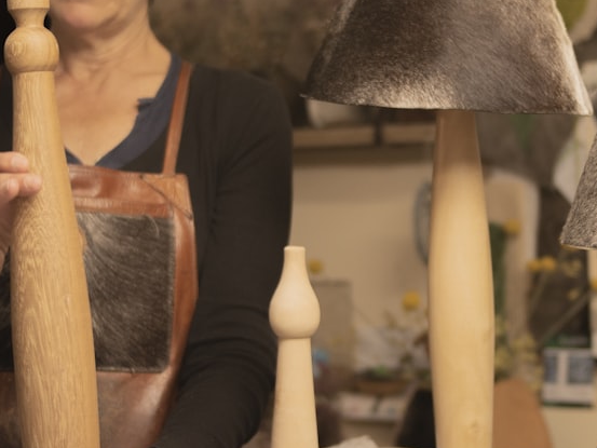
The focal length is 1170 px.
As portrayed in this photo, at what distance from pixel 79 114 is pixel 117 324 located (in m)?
0.26

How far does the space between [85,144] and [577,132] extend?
127cm

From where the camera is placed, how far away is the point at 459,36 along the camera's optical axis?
0.96m

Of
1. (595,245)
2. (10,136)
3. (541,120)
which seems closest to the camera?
(595,245)

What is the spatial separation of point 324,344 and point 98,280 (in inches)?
56.2

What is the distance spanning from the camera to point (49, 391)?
844 mm

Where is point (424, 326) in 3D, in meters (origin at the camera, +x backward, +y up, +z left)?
(-2.44, -0.21, -0.26)

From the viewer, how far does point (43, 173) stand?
839mm

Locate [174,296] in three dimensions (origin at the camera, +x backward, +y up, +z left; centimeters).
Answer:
(-122, -7, 13)

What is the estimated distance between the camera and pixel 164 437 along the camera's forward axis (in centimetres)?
105

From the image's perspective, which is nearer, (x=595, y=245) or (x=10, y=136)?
(x=595, y=245)

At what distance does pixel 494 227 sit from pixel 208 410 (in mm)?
1359

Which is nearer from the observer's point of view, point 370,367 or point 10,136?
point 10,136

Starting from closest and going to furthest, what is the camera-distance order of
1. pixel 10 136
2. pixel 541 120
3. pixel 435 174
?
pixel 435 174 → pixel 10 136 → pixel 541 120

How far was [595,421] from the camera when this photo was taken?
2.25 m

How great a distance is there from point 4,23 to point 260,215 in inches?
113

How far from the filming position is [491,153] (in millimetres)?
2376

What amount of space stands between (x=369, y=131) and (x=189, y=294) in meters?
1.34

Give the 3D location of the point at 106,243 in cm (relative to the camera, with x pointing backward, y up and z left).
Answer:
(-122, -2, 20)

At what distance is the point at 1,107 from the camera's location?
136 centimetres

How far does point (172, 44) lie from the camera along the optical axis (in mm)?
2769

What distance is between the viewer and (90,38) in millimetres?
1323

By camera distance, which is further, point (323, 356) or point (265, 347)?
point (323, 356)
